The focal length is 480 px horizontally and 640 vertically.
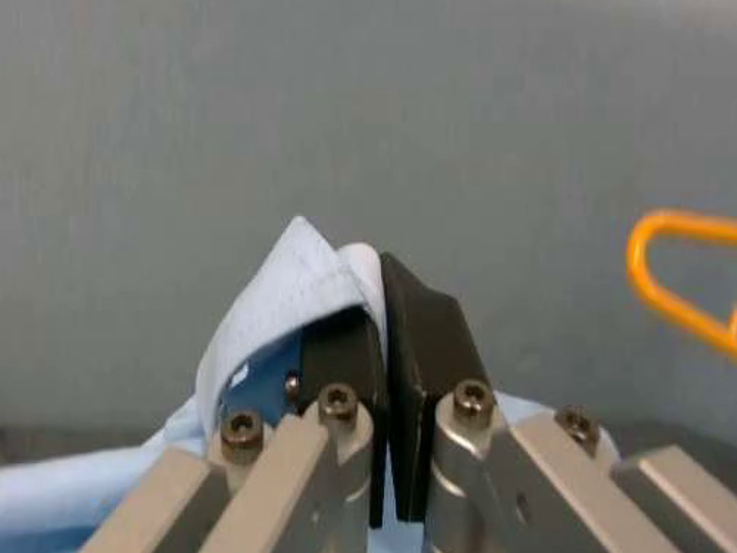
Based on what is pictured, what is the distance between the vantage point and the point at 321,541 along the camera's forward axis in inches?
3.18

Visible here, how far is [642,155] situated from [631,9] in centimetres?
10.5

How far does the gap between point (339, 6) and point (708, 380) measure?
0.565m

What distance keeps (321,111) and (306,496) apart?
35.3cm

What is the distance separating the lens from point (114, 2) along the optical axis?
0.334 m

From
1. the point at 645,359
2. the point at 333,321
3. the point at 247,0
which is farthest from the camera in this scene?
the point at 645,359

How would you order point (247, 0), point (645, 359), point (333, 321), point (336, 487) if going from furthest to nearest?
point (645, 359), point (247, 0), point (333, 321), point (336, 487)

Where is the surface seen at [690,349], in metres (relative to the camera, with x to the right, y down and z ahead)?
(0.381, 0.066, 0.599)

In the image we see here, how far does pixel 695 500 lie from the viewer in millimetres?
71

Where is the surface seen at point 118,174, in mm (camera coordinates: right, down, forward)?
(-205, -63, 373)

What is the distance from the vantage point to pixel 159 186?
0.385 m

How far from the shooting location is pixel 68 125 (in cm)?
35.1

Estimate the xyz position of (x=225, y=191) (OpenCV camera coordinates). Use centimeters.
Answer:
(-12.3, -5.4, 40.1)

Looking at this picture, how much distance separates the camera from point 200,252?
413 mm

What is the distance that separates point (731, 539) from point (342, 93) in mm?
368

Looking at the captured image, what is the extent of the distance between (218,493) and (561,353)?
0.538m

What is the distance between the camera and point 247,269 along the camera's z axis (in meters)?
0.430

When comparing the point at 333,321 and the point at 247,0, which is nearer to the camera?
the point at 333,321

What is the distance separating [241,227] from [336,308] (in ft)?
1.057

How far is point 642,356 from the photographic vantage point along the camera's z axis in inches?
23.09

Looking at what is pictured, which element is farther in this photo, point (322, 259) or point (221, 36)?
point (221, 36)

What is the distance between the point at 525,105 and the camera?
44.3 cm

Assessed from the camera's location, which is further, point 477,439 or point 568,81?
point 568,81
